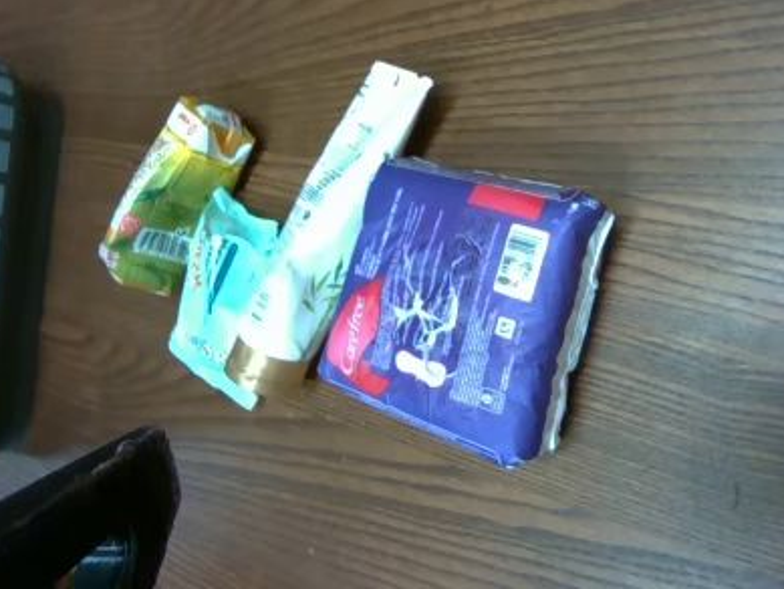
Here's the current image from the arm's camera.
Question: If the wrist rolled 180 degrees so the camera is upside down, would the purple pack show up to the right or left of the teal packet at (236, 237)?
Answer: Left.

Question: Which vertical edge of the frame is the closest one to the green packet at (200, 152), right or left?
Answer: Left.

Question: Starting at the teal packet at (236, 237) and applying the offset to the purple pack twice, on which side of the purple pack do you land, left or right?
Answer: Right.

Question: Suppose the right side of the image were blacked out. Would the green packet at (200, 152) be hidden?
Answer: No.

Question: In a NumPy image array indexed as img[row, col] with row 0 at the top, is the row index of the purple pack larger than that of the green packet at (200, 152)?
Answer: Yes.

